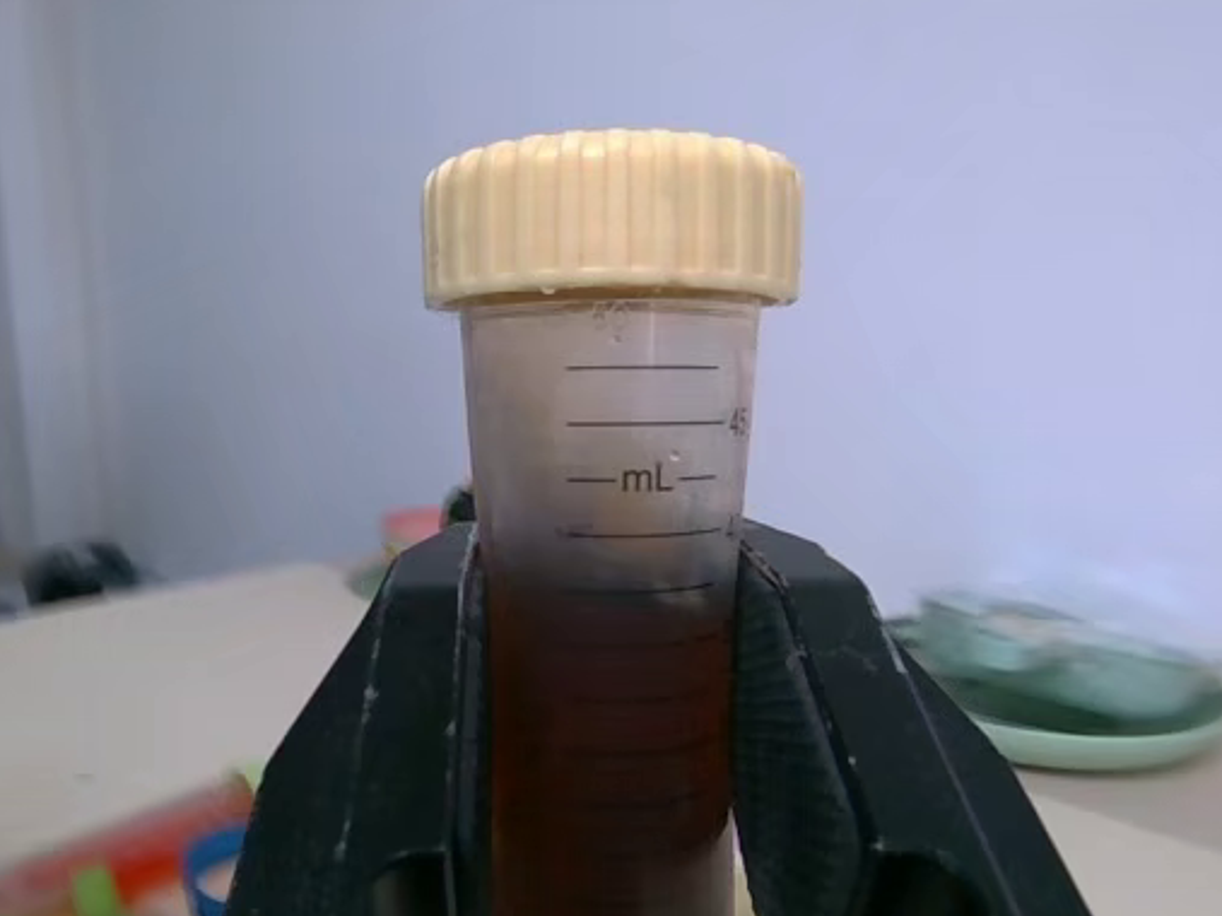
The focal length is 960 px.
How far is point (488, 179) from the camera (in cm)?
7.2
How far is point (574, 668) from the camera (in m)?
0.080
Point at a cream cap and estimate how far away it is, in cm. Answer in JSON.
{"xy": [582, 208], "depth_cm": 7.0}
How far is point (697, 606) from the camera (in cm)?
8.0
